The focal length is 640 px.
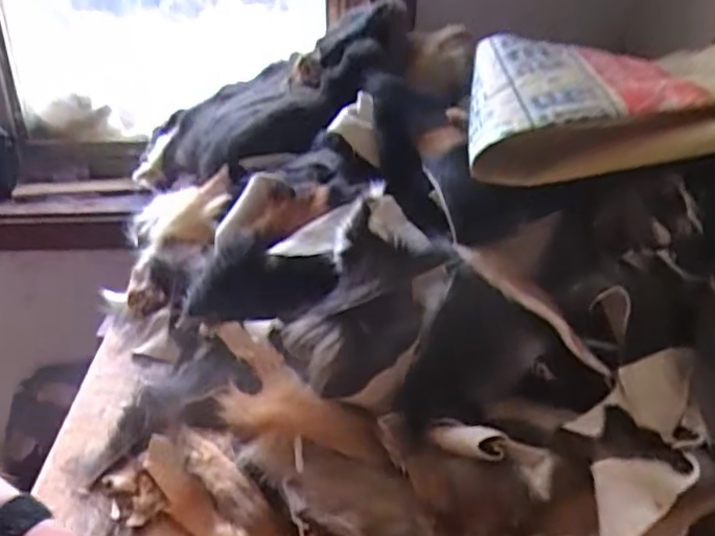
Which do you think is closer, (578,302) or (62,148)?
(578,302)

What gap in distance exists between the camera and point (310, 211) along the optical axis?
0.622m

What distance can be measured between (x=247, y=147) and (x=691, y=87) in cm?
47.0

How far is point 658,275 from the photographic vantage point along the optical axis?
1.702ft

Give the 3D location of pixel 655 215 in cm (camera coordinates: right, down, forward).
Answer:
(22.5, -4.0, 52.1)

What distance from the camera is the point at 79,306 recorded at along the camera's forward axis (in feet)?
3.576

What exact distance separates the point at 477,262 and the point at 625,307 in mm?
121

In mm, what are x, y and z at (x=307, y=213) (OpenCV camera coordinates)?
(-49, -53, 622)

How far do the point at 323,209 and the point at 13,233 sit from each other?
70.6 centimetres

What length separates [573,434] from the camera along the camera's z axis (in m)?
0.475

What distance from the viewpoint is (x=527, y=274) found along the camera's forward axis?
0.566 meters

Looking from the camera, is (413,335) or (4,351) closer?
(413,335)

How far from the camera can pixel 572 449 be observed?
47.0 cm

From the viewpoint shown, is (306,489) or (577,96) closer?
(306,489)

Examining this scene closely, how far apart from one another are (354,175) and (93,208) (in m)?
0.571

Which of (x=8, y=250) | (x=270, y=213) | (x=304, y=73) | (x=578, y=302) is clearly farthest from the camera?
(x=8, y=250)

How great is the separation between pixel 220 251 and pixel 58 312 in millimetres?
638

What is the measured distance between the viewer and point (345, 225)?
0.550 metres

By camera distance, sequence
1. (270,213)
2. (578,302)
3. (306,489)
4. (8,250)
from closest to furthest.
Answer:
(306,489) < (578,302) < (270,213) < (8,250)

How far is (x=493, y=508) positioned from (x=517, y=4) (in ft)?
2.891

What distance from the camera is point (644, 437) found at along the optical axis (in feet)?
1.572

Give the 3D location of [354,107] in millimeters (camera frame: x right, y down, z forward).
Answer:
(-4, -173, 694)

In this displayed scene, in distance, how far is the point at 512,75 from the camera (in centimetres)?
60.0
